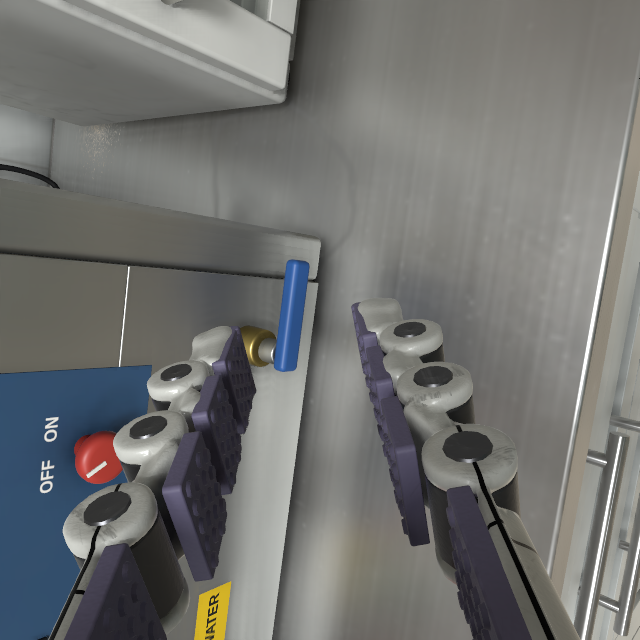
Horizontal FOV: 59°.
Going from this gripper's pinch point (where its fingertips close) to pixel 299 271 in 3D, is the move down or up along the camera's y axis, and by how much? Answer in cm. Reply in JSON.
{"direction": "up", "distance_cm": 4.2}

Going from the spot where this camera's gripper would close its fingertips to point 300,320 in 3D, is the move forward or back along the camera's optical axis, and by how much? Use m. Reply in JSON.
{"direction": "forward", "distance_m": 0.163}

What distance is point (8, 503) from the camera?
0.248 meters

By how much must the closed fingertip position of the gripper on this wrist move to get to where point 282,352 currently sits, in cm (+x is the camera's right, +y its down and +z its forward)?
(-1.6, 0.2, 16.0)

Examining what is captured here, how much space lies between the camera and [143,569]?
9.2cm

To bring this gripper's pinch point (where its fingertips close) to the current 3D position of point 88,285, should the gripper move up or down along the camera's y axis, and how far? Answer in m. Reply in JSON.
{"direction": "up", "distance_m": 0.031}

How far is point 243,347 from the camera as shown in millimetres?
162

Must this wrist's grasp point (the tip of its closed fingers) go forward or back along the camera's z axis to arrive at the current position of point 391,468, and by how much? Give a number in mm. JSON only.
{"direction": "back", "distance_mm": 44}

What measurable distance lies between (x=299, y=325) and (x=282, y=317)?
1.1cm

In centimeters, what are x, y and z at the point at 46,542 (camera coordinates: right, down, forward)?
(-12.7, 10.4, 26.4)

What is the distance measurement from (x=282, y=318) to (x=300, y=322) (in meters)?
0.011

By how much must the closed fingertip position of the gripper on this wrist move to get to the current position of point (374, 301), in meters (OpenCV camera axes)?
(0.020, -0.021, 0.007)

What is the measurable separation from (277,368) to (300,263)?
0.059m

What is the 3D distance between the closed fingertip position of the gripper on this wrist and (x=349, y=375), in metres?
0.228

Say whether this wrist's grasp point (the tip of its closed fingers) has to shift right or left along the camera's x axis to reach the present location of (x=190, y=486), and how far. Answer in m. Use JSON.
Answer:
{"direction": "left", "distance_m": 0.018}

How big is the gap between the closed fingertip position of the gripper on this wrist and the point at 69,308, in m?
0.153

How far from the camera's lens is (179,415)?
119mm

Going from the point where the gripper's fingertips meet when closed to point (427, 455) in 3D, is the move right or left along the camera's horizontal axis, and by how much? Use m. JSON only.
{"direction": "right", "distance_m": 0.022}

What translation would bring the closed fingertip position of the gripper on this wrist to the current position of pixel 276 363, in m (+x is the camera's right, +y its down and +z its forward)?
(-0.019, 0.008, 0.162)

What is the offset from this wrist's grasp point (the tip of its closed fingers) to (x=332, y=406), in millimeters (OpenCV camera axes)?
(13, 43, 235)
